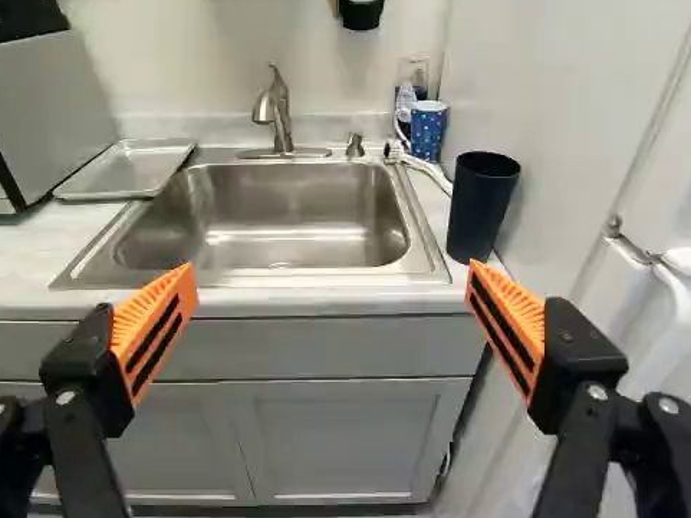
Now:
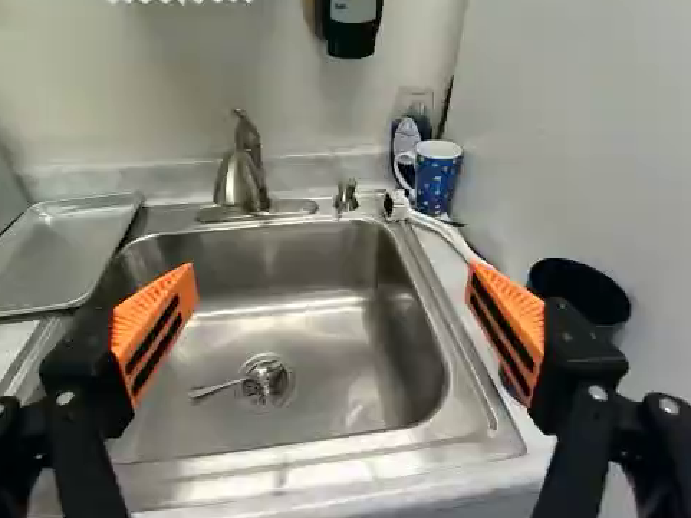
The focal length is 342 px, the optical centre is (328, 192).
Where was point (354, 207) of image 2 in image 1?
[361, 154]
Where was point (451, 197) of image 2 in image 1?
[438, 146]
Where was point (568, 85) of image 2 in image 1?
[502, 35]
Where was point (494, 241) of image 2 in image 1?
hidden
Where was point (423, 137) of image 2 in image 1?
[418, 98]
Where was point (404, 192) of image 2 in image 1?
[401, 142]
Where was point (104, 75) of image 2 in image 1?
[178, 43]
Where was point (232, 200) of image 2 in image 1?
[263, 120]
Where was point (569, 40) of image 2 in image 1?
[503, 3]
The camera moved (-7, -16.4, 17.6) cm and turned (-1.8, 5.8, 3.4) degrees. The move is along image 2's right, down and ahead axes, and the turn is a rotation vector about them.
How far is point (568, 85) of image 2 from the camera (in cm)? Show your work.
In image 1: (502, 35)
Lens distortion: small
With the camera's turn undone = (502, 35) rotated by (1.8, -5.8, -3.4) degrees = (453, 20)
Parallax in x = 453 - 568 = -115 px
Pixels from centre = 453 - 328 = 125 px
Depth = (focal length * move right - pixels from centre * move ahead) / parallax = (342 * (-7) - 125 * 17.6) / (-115) = (-2394 - 2200) / (-115) = -4594 / (-115) = 39.9 cm
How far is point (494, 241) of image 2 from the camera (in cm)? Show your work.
In image 1: hidden, so can't triangulate
Estimated depth ≈ 57.1 cm
